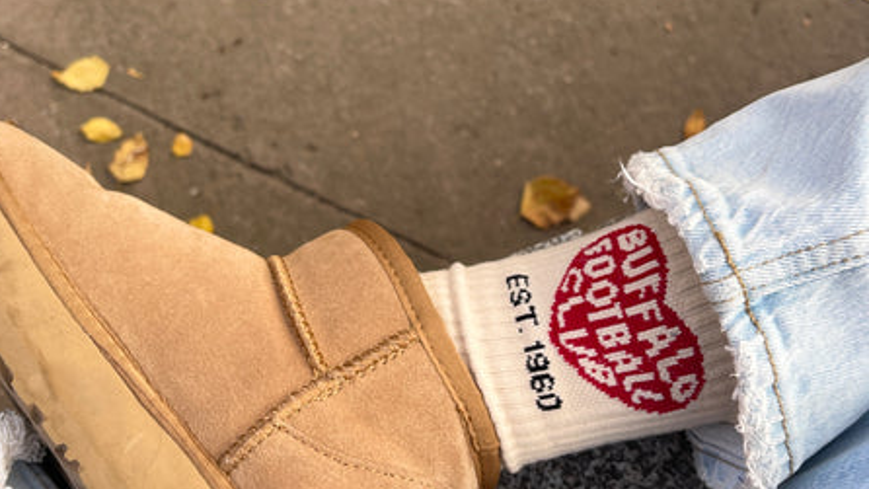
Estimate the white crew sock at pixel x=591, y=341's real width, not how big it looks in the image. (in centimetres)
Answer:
Approx. 8.2 cm.
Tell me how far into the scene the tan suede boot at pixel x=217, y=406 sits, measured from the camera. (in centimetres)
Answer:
Approx. 54.9 cm.
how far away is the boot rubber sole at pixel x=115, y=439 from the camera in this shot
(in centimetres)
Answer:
Approx. 53.5 cm.
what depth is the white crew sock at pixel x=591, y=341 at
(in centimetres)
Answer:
Approx. 55.4 cm.
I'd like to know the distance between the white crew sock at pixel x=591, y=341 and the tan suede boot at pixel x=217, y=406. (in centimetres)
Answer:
Approx. 14.3 cm.
